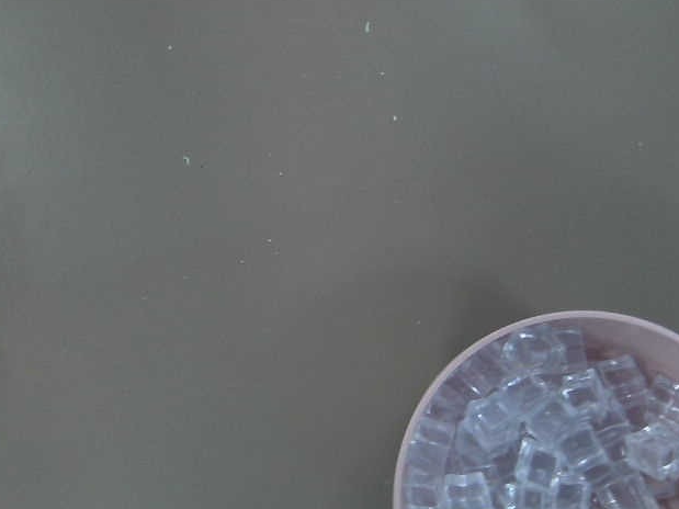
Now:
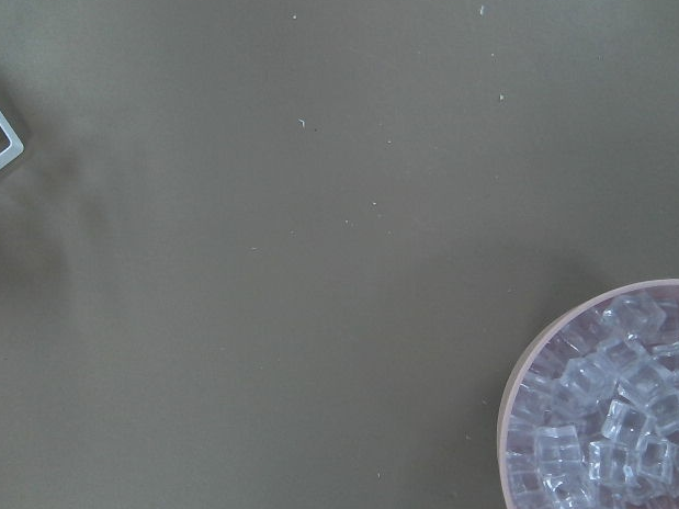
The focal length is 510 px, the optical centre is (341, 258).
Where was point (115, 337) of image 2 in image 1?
[1, 409]
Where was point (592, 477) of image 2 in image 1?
out of view
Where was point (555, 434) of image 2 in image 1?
[464, 483]
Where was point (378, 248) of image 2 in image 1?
[277, 288]
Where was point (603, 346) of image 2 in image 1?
[504, 384]
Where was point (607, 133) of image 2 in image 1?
[507, 147]
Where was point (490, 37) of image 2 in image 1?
[379, 55]
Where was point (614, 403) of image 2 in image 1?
[525, 441]
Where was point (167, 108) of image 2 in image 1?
[39, 155]
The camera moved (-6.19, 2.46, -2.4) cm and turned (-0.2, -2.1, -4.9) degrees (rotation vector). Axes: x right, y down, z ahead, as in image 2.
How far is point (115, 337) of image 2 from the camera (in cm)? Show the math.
In image 1: (1, 409)
Lens distortion: small
With the camera's turn undone = (1, 409) rotated by (0.2, 2.1, 4.9) degrees = (16, 375)
Disparity in x = 16 − 115 = -99 px
Pixels from centre = 16 − 341 = -325 px
Depth = (focal length × move right − pixels from centre × move ahead) ÷ disparity = (510 × (-6.19) − (-325) × (-2.4)) ÷ (-99) = (-3156.9 − 780) ÷ (-99) = -3936.9 ÷ (-99) = 39.8 cm
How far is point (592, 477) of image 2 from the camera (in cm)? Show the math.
In image 1: out of view, so can't triangulate
Depth ≈ 31.1 cm
